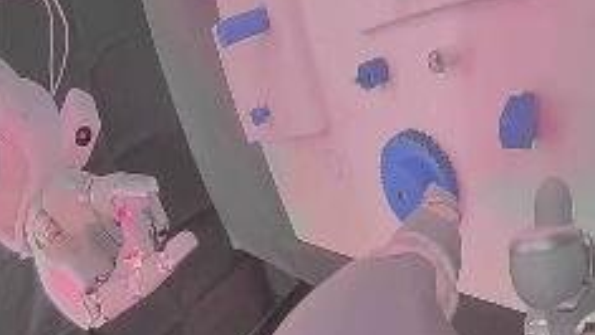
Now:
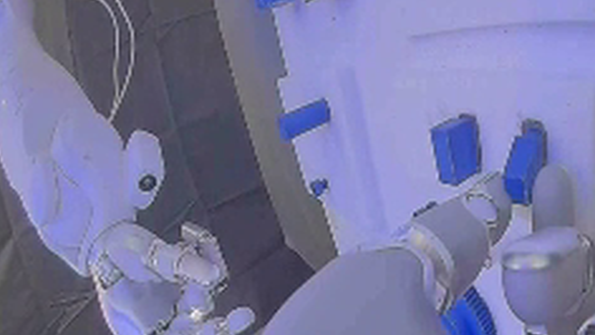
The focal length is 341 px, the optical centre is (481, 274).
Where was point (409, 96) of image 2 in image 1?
out of view
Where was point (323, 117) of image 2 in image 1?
[262, 25]
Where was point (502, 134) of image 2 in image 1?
out of view
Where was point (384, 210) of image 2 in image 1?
[328, 107]
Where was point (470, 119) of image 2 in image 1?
out of view
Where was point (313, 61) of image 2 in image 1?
out of view
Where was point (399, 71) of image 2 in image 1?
out of view
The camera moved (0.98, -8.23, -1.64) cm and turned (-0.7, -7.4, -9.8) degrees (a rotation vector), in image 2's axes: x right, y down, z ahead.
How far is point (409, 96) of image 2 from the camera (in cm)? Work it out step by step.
Match in image 1: out of view, so can't triangulate
Depth ≈ 17.4 cm
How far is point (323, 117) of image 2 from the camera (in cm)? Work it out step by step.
Match in image 1: (262, 25)
Lens distortion: too large to triangulate
Depth ≈ 23.0 cm
